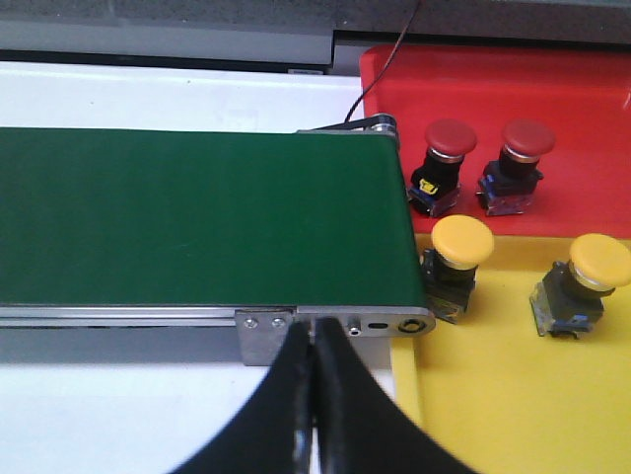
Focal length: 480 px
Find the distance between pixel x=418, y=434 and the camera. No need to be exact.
3 inches
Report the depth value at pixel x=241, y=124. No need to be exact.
19 inches
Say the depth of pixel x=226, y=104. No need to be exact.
20 inches
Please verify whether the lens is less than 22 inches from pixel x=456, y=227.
yes
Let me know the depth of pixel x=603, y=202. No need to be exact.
17 inches
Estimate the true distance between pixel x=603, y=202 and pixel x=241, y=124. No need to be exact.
13 inches
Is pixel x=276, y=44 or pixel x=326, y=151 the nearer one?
pixel x=326, y=151
